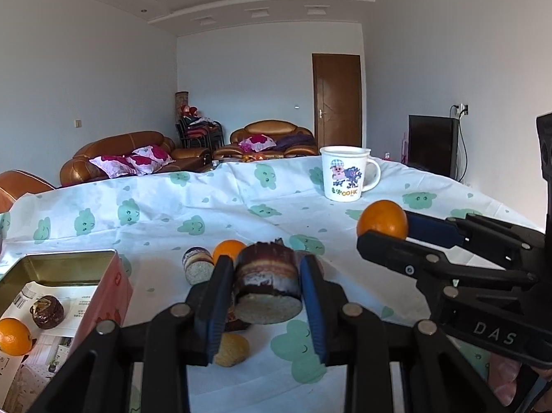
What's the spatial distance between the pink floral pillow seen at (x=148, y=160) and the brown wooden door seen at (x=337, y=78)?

~341.8 centimeters

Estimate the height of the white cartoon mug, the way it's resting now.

It stands 8.6 centimeters high.

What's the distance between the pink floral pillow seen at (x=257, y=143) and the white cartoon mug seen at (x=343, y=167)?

About 331.0 centimeters apart.

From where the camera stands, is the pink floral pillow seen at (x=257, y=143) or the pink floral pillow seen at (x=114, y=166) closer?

The pink floral pillow seen at (x=114, y=166).

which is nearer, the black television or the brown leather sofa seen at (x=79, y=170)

It looks like the black television is nearer.

